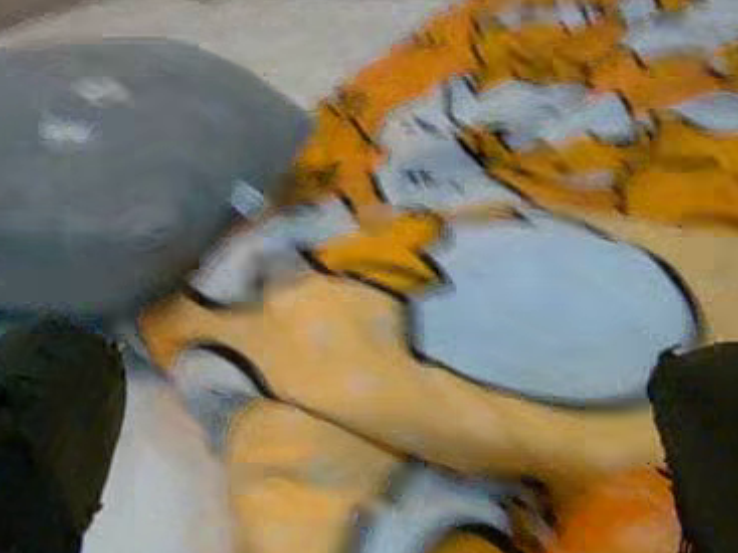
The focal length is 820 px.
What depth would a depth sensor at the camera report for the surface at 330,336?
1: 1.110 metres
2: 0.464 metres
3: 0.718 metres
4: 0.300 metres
4
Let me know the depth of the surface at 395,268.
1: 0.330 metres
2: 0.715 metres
1
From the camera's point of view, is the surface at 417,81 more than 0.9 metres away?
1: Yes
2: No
2
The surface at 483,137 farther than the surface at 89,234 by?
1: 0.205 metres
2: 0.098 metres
1
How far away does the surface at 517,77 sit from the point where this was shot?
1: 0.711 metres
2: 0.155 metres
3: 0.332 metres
1
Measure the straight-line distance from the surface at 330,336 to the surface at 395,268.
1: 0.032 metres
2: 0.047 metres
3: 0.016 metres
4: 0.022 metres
2
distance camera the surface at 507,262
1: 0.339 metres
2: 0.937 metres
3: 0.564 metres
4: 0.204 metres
1
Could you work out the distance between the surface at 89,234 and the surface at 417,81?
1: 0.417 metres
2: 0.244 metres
1
